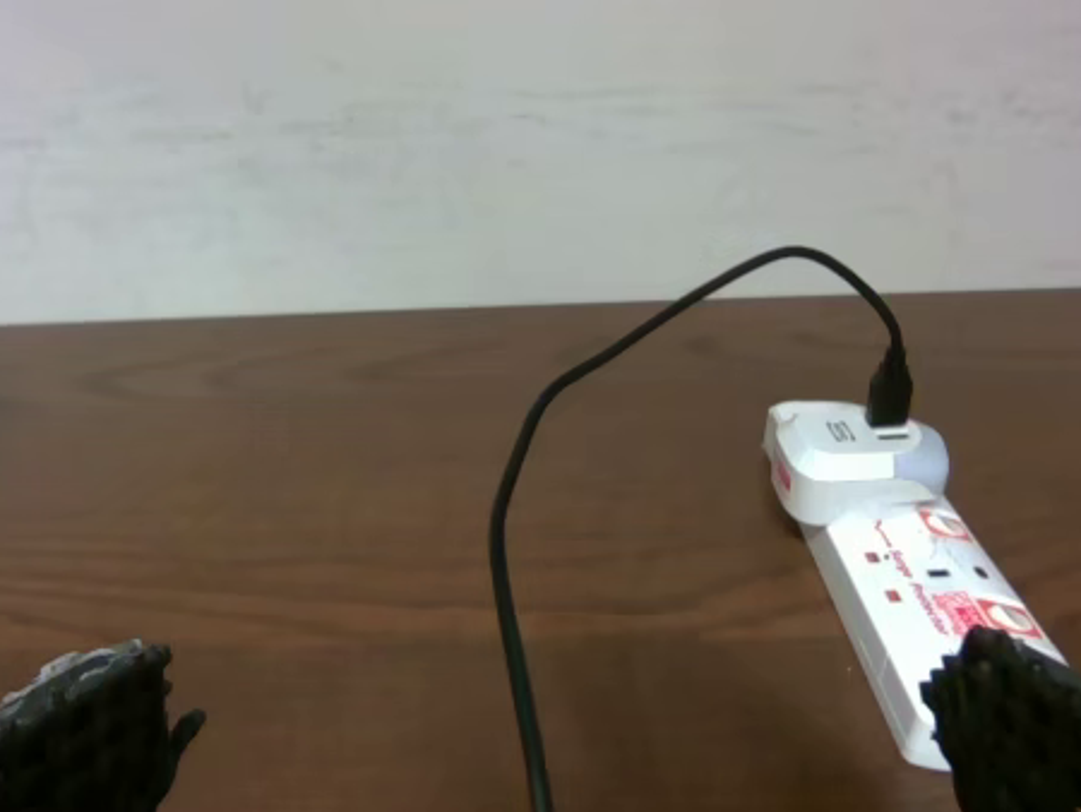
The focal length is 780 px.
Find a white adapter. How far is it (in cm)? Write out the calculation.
Pixel: (916, 584)
Edge pixels: (834, 601), (969, 533)
Apparent size = sqrt((969 - 834)^2 + (601 - 533)^2) = 151 px
True size ≈ 6.3 cm
Depth = focal length * true size / apparent size = 780 * 6.3 / 151 = 32.5 cm
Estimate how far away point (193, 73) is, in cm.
53.3
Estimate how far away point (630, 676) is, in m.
0.298
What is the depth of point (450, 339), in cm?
57.1
